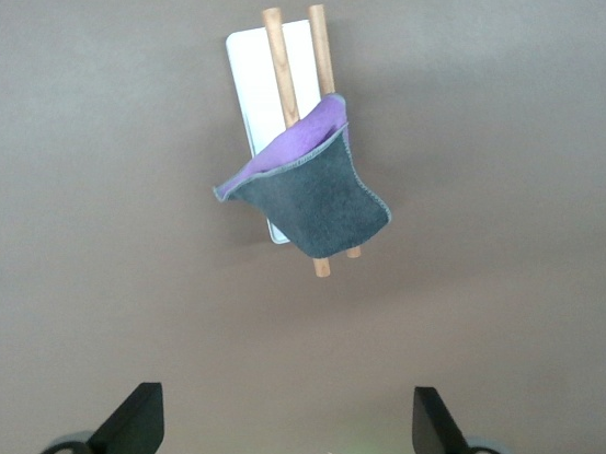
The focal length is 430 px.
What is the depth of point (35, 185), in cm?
45.7
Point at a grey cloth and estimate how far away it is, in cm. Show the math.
Pixel: (316, 198)
Opposite edges: (287, 164), (335, 253)
Span in pixels = sqrt((335 - 287)**2 + (253 - 164)**2) = 101 px
Real span ~ 9.9 cm
Distance from the camera = focal length * real span / span in pixels = 430 * 9.9 / 101 = 42.1 cm
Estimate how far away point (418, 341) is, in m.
0.633
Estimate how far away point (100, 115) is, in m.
0.447
